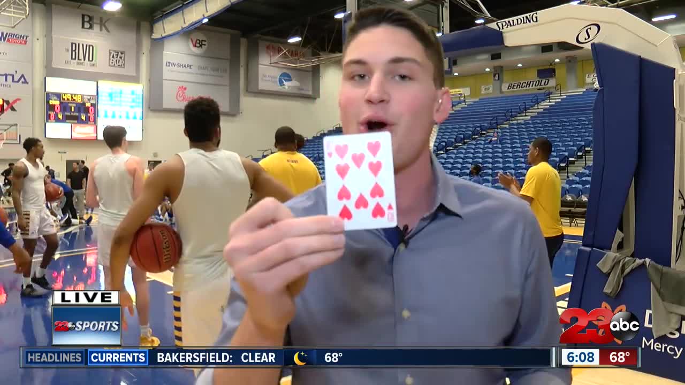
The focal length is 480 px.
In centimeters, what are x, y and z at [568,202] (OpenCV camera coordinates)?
(462, 21, 983)

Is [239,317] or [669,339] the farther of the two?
[669,339]

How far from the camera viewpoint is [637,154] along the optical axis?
349 centimetres

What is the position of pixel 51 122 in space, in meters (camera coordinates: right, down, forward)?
(-9.01, -2.18, 14.88)

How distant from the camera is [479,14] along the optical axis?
12609mm

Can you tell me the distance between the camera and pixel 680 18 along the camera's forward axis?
16.5m

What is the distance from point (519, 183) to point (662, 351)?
7647 millimetres

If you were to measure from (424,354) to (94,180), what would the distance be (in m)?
3.98

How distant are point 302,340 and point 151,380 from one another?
2.73 meters

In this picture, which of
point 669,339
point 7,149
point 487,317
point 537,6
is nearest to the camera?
point 487,317

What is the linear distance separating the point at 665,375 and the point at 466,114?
18448 mm

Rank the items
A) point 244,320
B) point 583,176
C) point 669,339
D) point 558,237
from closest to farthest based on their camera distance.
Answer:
point 244,320 → point 669,339 → point 558,237 → point 583,176

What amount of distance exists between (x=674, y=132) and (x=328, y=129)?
1924 centimetres

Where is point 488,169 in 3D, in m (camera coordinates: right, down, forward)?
(3.74, -0.60, 12.32)

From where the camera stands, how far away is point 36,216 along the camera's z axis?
5430 millimetres

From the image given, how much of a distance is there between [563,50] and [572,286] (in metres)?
19.1

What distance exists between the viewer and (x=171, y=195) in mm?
2533

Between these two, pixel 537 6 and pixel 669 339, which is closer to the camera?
pixel 669 339

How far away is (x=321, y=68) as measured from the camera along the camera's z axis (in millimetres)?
21672

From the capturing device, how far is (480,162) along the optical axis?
1318cm

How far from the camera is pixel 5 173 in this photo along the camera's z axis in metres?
12.8

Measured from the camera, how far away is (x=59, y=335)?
1.60 meters

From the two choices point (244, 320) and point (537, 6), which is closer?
point (244, 320)
